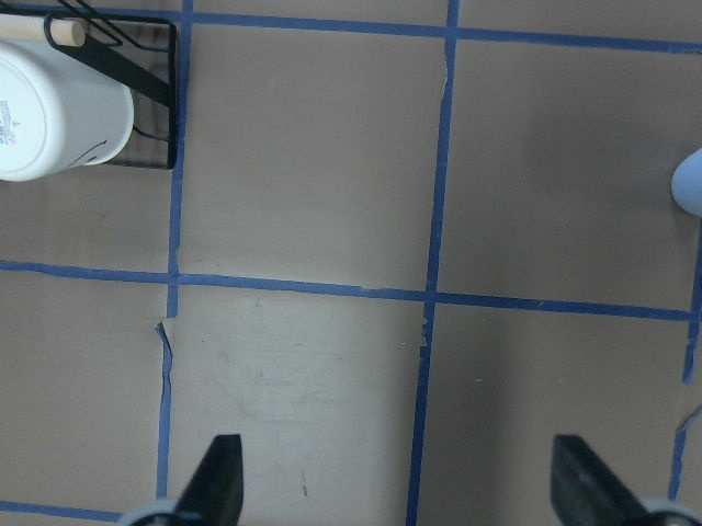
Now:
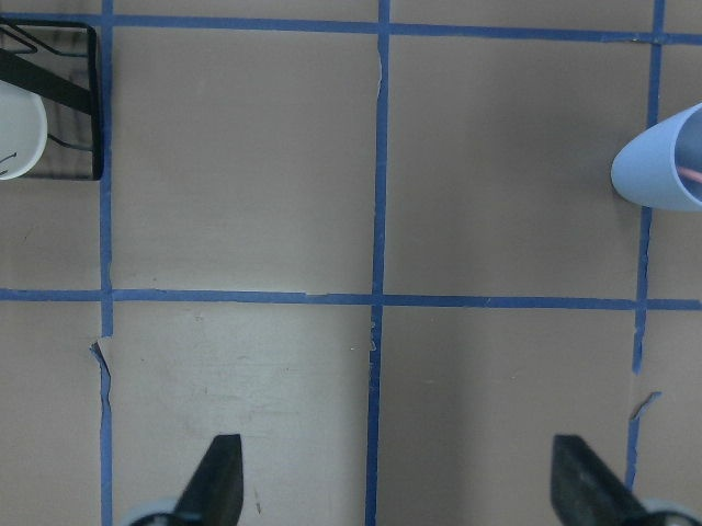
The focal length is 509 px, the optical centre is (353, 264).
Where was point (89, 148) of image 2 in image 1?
[165, 138]
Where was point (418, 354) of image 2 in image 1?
[467, 352]
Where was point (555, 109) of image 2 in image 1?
[618, 117]
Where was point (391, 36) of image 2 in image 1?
[457, 41]
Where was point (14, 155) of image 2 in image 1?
[104, 142]
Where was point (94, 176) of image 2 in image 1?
[168, 166]
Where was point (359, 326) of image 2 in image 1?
[411, 321]
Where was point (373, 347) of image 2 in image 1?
[424, 343]
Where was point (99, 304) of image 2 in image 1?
[166, 286]
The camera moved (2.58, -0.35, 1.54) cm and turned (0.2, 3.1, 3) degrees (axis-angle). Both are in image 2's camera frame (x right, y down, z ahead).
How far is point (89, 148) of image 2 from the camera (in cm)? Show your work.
Same point in image 1: (165, 138)
Lens distortion: small
Without the rotation = (165, 138) rotated by (-0.2, -3.1, -3) degrees = (127, 148)
Parallax in x = 127 - 89 = 38 px
Pixels from centre = 127 - 353 = -226 px
Depth = (focal length * move right - pixels from centre * move ahead) / parallax = (509 * 2.58 - (-226) * 1.54) / 38 = (1313.22 - (-348.04)) / 38 = 1661.26 / 38 = 43.7 cm
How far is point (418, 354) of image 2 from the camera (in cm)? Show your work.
Same point in image 1: (467, 352)
Lens distortion: small
Without the rotation = (467, 352) rotated by (-0.2, -3.1, -3) degrees = (443, 348)
Parallax in x = 443 - 418 = 25 px
Pixels from centre = 443 - 353 = 90 px
Depth = (focal length * move right - pixels from centre * move ahead) / parallax = (509 * 2.58 - 90 * 1.54) / 25 = (1313.22 - 138.6) / 25 = 1174.62 / 25 = 47.0 cm
